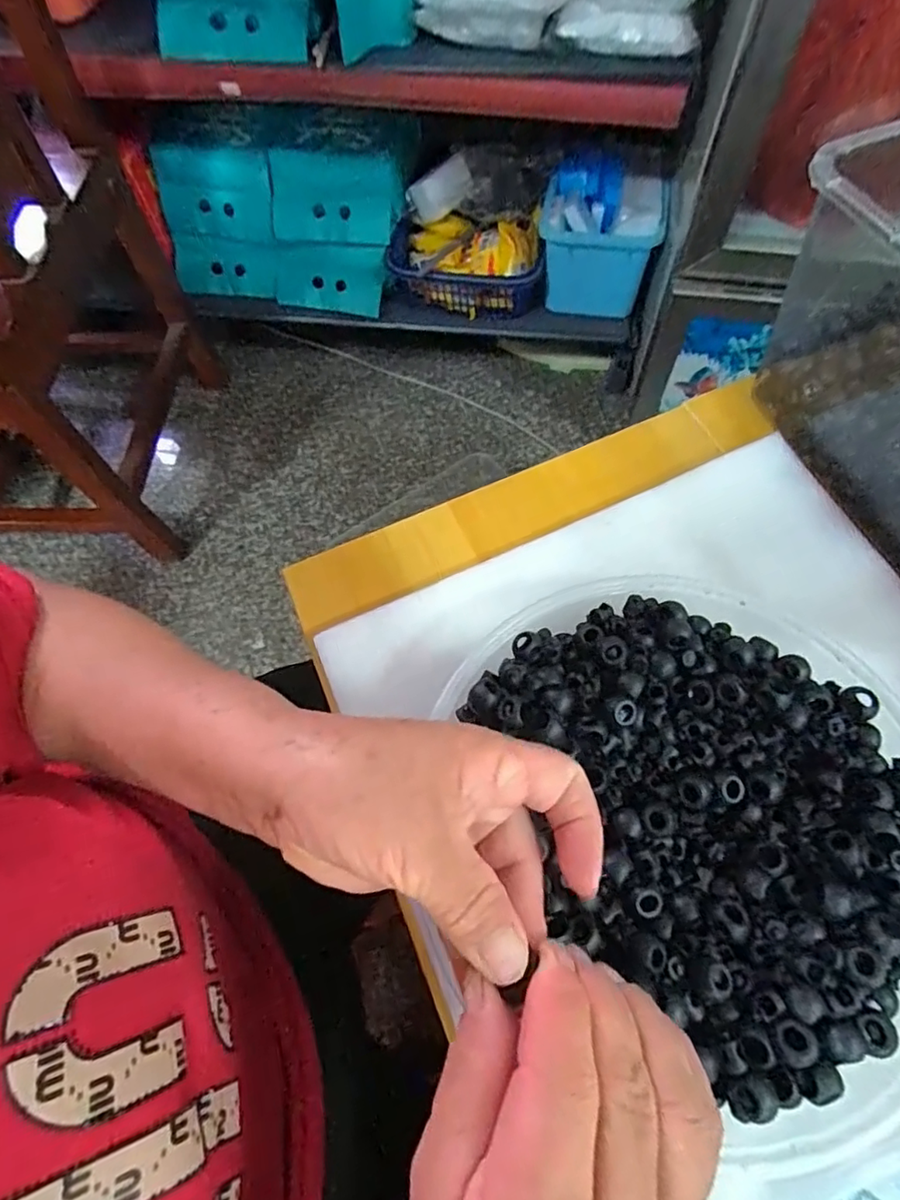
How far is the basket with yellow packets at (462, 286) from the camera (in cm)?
105.0
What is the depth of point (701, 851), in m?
0.244
